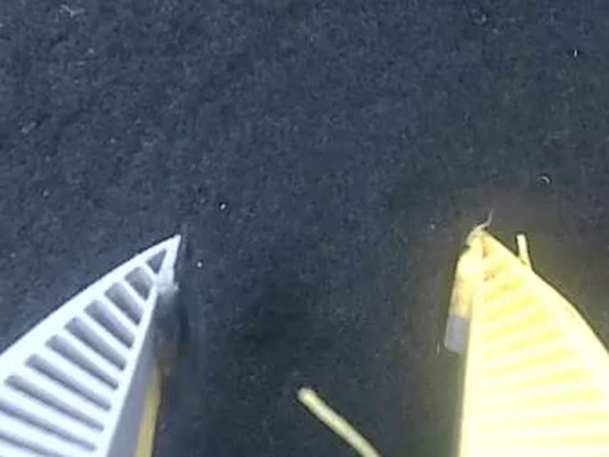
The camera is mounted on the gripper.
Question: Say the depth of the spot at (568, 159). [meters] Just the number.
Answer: 0.189

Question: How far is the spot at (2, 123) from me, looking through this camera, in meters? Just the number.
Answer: 0.164

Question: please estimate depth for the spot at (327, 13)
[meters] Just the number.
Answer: 0.187

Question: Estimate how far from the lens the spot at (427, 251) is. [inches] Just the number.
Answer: 6.9

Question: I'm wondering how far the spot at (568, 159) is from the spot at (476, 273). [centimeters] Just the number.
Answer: 7.5

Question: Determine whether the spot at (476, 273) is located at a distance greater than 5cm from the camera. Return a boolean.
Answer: True

